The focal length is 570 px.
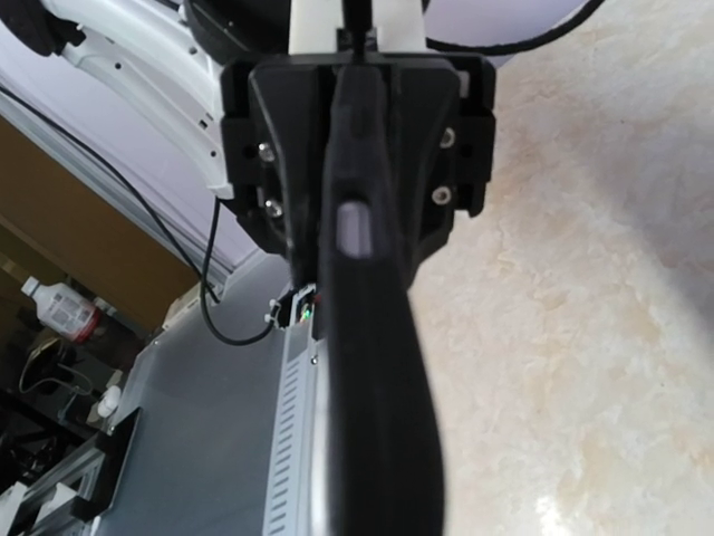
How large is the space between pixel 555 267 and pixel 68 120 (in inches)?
25.76

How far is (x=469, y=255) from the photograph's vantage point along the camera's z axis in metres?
0.459

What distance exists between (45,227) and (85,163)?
90.5cm

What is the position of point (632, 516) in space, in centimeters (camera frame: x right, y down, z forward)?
(12.9, 11.5, 23.5)

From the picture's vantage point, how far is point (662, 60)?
0.427 metres

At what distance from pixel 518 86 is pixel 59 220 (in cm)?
136.2

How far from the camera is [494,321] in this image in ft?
1.272

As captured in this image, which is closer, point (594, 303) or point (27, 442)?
point (594, 303)

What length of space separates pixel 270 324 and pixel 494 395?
0.335 m

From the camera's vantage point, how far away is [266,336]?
0.631 meters

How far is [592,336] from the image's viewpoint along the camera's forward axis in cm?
31.8

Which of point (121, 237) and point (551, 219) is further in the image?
point (121, 237)

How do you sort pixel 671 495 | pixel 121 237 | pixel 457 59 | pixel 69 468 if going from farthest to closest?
pixel 121 237 > pixel 69 468 > pixel 671 495 > pixel 457 59

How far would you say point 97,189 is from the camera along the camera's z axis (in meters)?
0.765

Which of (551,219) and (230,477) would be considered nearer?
(551,219)

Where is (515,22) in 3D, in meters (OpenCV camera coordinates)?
(0.203, -0.302, 0.656)

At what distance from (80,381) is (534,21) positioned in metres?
3.091

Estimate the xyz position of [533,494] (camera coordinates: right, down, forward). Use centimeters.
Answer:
(9.6, 11.9, 28.1)

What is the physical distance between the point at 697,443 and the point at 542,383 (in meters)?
0.103

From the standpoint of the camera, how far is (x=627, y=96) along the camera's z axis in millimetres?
433

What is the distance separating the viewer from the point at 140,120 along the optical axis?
719 mm

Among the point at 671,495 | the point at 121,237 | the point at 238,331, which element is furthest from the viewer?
the point at 121,237

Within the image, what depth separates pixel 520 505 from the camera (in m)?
0.282
